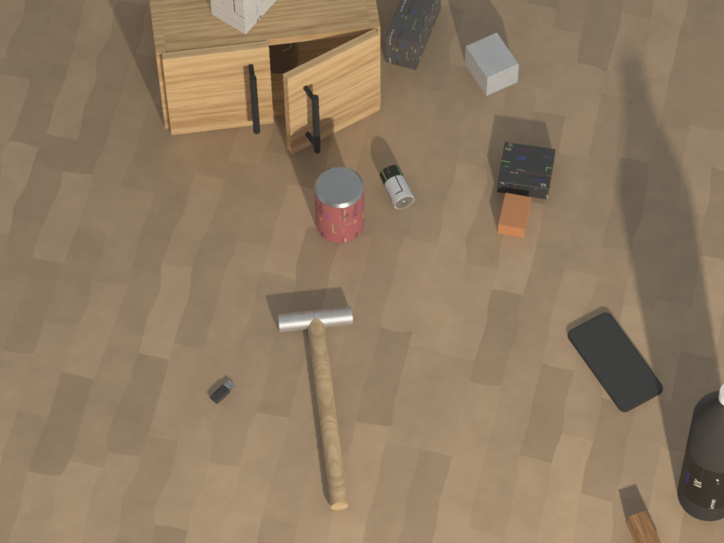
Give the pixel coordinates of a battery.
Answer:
(396, 187)

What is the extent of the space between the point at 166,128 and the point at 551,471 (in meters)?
0.84

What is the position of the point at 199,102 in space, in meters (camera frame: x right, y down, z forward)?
(-0.251, -0.259, 4.222)

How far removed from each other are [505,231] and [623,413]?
350 mm

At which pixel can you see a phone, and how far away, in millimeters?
(615,362), 4069 millimeters

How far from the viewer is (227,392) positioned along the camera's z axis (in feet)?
13.29

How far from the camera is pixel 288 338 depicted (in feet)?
13.46

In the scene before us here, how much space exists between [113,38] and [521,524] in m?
1.06

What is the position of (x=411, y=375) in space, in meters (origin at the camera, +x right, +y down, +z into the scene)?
(0.073, 0.155, 4.069)

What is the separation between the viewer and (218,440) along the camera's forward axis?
401.6cm

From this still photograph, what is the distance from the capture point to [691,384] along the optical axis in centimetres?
405.8

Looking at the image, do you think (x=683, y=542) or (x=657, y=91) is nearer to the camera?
(x=683, y=542)

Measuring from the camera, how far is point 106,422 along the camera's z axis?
13.232ft

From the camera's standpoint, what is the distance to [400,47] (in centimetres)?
431.0

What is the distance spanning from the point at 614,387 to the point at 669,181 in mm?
379

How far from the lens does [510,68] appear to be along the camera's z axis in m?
4.29

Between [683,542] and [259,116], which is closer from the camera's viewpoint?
[683,542]

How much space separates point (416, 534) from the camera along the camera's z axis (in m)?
3.94
